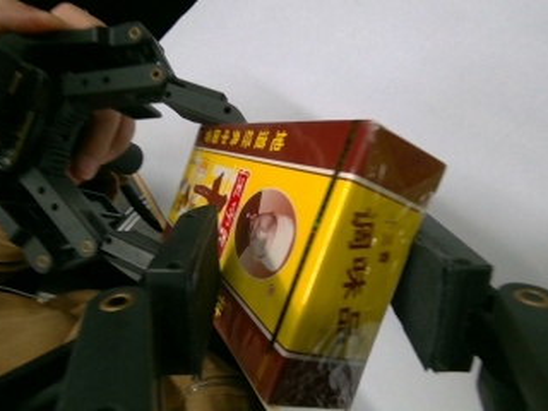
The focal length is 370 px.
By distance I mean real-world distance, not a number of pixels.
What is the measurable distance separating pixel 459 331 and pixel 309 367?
0.113ft

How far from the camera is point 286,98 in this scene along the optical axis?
1.178 ft

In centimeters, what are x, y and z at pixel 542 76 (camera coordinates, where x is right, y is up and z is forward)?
(17.8, 8.6, 24.8)

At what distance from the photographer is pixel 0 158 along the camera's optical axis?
0.161m

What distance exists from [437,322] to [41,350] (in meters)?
0.378

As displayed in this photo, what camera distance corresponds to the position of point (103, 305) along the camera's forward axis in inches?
2.52

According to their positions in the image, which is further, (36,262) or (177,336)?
(36,262)

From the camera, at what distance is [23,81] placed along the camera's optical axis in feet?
0.530

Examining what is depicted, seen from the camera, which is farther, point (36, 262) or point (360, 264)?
point (36, 262)

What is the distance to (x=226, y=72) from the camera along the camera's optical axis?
0.422 m

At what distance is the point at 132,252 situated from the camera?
0.510ft

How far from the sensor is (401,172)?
0.237 feet

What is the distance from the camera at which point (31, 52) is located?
165 mm

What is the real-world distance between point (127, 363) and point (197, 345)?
23 millimetres

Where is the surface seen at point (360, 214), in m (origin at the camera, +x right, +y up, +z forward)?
(0.019, -0.002, 0.082)

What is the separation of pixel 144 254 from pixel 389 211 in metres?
0.113

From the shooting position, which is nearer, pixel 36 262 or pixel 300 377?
pixel 300 377

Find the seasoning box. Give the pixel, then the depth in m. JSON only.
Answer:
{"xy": [309, 249], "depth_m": 0.085}
